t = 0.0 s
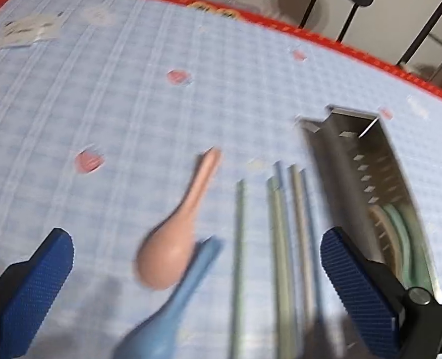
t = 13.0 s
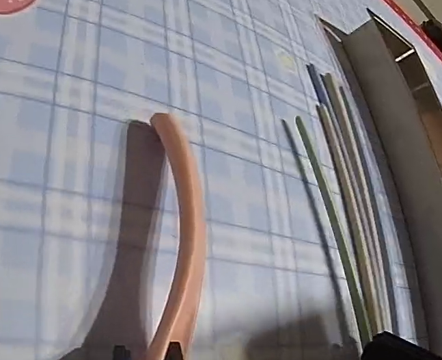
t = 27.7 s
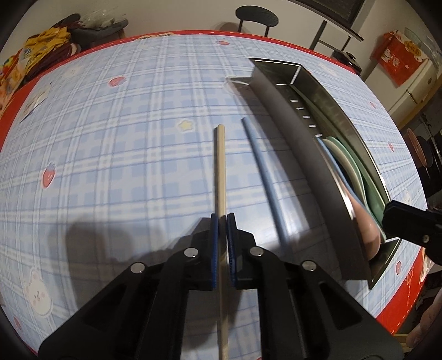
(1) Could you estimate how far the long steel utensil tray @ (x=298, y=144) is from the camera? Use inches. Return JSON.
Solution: {"result_in": 6.1}
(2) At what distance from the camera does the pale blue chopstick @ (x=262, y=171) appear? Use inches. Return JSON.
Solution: {"result_in": 6.0}
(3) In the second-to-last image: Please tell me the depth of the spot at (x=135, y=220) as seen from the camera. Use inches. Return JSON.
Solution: {"result_in": 5.8}
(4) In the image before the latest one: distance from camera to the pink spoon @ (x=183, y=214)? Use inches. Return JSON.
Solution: {"result_in": 5.5}
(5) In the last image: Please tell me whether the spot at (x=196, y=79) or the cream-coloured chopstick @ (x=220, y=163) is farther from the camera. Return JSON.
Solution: {"result": "spot at (x=196, y=79)"}
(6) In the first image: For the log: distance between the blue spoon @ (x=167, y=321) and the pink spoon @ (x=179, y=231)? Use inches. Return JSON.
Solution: {"result_in": 3.0}
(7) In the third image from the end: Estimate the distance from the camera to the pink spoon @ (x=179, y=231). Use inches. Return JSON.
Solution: {"result_in": 10.1}
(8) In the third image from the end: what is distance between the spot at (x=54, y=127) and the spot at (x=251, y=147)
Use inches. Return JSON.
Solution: {"result_in": 8.5}
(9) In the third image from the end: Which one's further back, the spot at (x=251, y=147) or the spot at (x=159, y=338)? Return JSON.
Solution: {"result": "spot at (x=251, y=147)"}
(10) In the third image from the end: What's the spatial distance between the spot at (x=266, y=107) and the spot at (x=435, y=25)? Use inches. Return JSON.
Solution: {"result_in": 57.2}
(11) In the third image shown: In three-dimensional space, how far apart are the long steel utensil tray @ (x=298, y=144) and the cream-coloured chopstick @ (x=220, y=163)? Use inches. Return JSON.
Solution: {"result_in": 3.2}
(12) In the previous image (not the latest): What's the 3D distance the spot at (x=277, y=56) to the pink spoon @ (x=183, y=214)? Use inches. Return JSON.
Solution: {"result_in": 6.3}
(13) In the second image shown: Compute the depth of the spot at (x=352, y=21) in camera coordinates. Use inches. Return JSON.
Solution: {"result_in": 16.1}
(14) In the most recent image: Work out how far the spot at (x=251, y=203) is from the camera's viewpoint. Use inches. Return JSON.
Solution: {"result_in": 5.5}
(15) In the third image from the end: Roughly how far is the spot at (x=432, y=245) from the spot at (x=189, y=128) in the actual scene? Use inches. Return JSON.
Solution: {"result_in": 14.5}
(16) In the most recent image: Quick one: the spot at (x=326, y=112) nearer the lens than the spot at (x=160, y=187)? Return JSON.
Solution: {"result": false}
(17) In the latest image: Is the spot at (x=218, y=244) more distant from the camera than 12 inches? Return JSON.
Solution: {"result": false}
